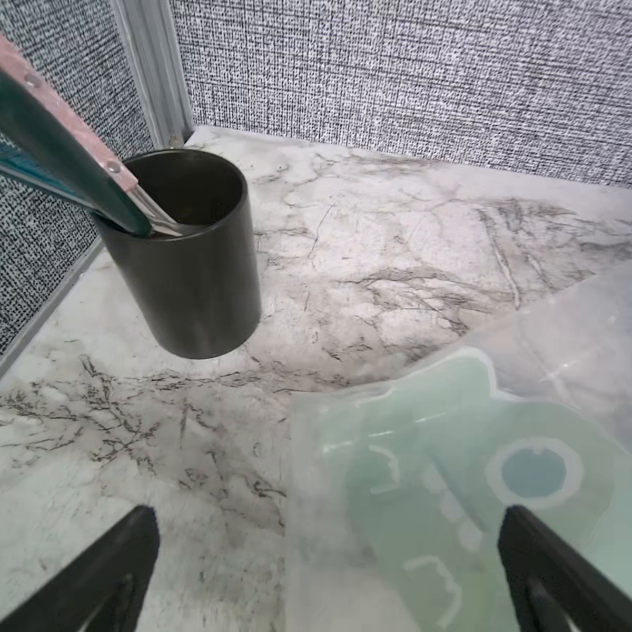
**Compared with the jaws, is the black cup at (x=188, y=284) on the left or the right?**
left

**Let me know the depth of the black cup at (x=188, y=284). I need it in centimetres. Digits only.**
19.0

**Along the tool's up/down axis, how far is the black cup at (x=188, y=284) from the gripper's pointing line? I need it in centimetres.**
up: 1.9

